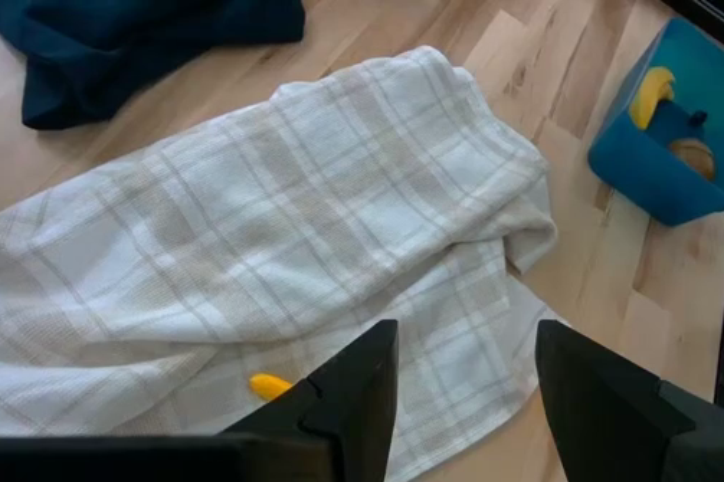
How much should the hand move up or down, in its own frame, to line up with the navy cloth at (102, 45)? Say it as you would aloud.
Eight centimetres up.
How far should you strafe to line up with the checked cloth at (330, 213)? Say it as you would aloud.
Eight centimetres to the left.
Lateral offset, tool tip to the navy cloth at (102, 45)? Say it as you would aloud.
Twenty-two centimetres to the left.
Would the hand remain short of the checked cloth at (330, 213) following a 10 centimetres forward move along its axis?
Yes.
